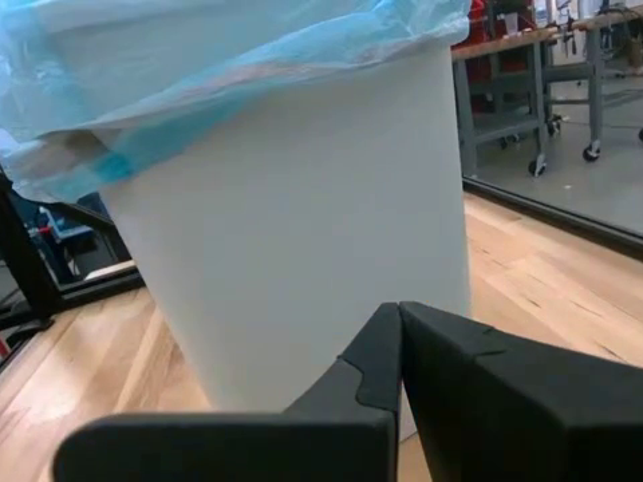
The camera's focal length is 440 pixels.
**closest to cam between the point at (219, 87) and the point at (635, 185)?**
the point at (219, 87)

**Give me the depth of the point at (308, 366). I need it in mm.**
238 mm

**Depth-wise, which is further back, the point at (95, 388) or the point at (3, 201)?**
the point at (3, 201)

**Give an estimate of the distance between the point at (3, 201) and the point at (635, 185). I need it in mm.**
2997 mm

**Give me the depth of the point at (91, 277). I need it in mm.**
818 mm

**Tell me the distance from the viewpoint to the point at (239, 268). I need it in mm.**
214 mm

**The point at (91, 277) is how far from the point at (219, 87) (mm)?**
756 mm

